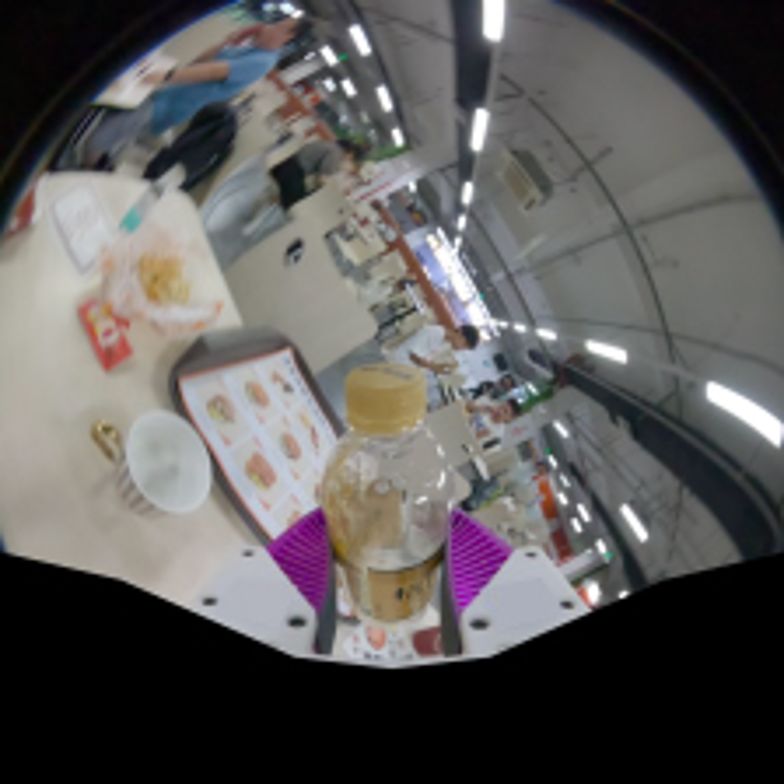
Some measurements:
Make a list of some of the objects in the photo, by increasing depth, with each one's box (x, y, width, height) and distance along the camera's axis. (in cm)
1. white cup: [91, 410, 123, 108], 18.8 cm
2. white paper sheet: [182, 350, 154, 189], 42.3 cm

